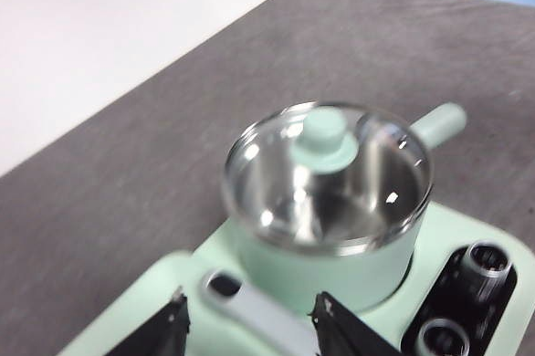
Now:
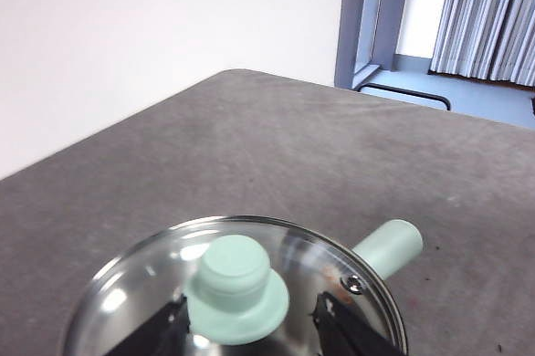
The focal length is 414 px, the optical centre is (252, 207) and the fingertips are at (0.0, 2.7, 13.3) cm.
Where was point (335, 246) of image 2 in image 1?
[391, 117]
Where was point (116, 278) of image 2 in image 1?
[253, 137]
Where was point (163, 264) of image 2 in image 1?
[277, 136]
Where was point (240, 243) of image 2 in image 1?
[328, 112]
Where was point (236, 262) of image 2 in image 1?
[326, 122]
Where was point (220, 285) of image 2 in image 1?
[316, 137]
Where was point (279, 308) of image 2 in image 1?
[351, 152]
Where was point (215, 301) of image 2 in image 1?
[312, 149]
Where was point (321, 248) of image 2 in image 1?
[382, 120]
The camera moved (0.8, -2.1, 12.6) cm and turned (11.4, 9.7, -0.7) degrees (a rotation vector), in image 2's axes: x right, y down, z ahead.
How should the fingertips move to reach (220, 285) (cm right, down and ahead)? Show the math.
Match in image 1: (316, 137)
Lens distortion: small
Corrected for the turn = (316, 137) rotated by (-11.4, -9.7, 0.7) degrees = (245, 221)
Disparity in y = 221 - 285 = -64 px
Pixels from centre = 221 - 207 = 14 px
Depth = (focal length * move down - pixels from centre * move ahead) / disparity = (414 * (-2.1) - 14 * 12.6) / (-64) = (-869.4 - 176.4) / (-64) = -1045.8 / (-64) = 16.3 cm
Right of the camera = (x - centre x) * depth / focal length = (220 - 252) * 16.3 / 414 = -1.3 cm
Down from the camera = (y - centre y) * depth / focal length = (285 - 207) * 16.3 / 414 = 3.1 cm
From the fingertips = (right, down, depth) - fingertips = (-1.3, 3.1, 16.3) - (0.0, 2.7, 13.3) = (-1.3, 0.4, 3.0) cm
Would closing now pinch that exact spot? no
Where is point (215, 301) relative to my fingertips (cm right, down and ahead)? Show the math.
Match in image 1: (312, 149)
Lens distortion: small
Corrected for the turn = (312, 149) rotated by (-11.4, -9.7, 0.7) degrees = (241, 232)
Disparity in y = 232 - 301 = -69 px
Pixels from centre = 232 - 207 = 25 px
Depth = (focal length * move down - pixels from centre * move ahead) / disparity = (414 * (-2.1) - 25 * 12.6) / (-69) = (-869.4 - 315) / (-69) = -1184.4 / (-69) = 17.2 cm
Right of the camera = (x - centre x) * depth / focal length = (215 - 252) * 17.2 / 414 = -1.5 cm
Down from the camera = (y - centre y) * depth / focal length = (301 - 207) * 17.2 / 414 = 3.9 cm
From the fingertips = (right, down, depth) - fingertips = (-1.5, 3.9, 17.2) - (0.0, 2.7, 13.3) = (-1.5, 1.2, 3.9) cm
Would closing now pinch that exact spot? no
